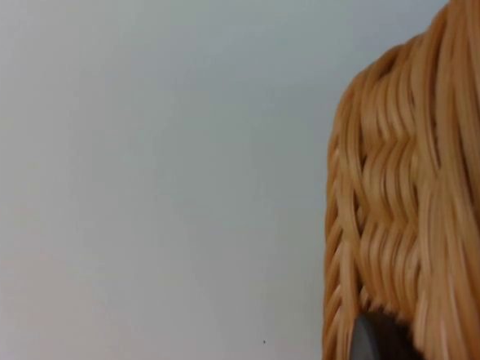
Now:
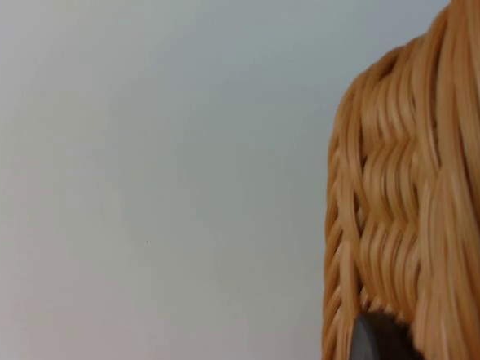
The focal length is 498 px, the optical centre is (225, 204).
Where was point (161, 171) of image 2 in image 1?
[125, 96]
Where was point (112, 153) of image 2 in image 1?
[68, 75]
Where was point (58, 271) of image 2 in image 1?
[14, 203]
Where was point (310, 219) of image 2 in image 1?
[285, 149]
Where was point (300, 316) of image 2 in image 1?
[274, 248]
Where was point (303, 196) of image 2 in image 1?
[278, 125]
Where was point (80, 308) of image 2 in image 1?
[40, 242]
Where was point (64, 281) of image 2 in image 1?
[22, 213]
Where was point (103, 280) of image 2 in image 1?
[65, 212]
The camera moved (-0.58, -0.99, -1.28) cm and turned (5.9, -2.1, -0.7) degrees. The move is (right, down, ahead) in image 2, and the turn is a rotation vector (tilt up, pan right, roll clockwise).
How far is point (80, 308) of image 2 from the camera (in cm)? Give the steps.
Match in image 1: (40, 242)
Lens distortion: small
With the camera's turn undone = (40, 242) rotated by (-5.9, 2.1, 0.7) degrees = (58, 291)
Disparity in x = 58 − 80 = -22 px
Pixels from centre = 58 − 225 = -167 px
Depth = (focal length × move right − pixels from centre × move ahead) ÷ disparity = (498 × (-0.58) − (-167) × (-1.28)) ÷ (-22) = (-288.84 − 213.76) ÷ (-22) = -502.6 ÷ (-22) = 22.8 cm
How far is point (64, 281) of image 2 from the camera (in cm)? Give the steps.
Match in image 1: (22, 213)
Lens distortion: small
With the camera's turn undone = (22, 213) rotated by (-5.9, 2.1, 0.7) degrees = (41, 262)
Disparity in x = 41 − 64 = -23 px
Pixels from centre = 41 − 225 = -184 px
Depth = (focal length × move right − pixels from centre × move ahead) ÷ disparity = (498 × (-0.58) − (-184) × (-1.28)) ÷ (-23) = (-288.84 − 235.52) ÷ (-23) = -524.36 ÷ (-23) = 22.8 cm
